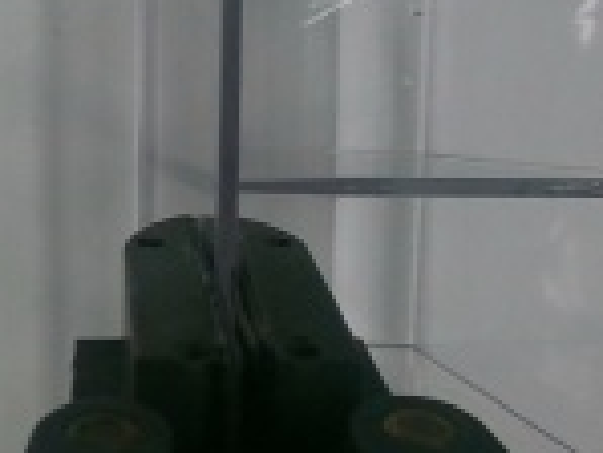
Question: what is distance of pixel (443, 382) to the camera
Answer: About 23.8 cm.

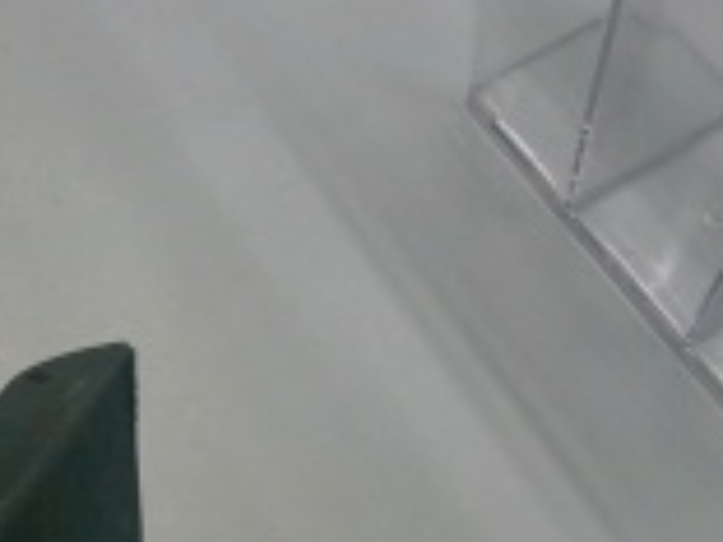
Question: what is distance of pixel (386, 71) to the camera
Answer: About 26.1 cm.

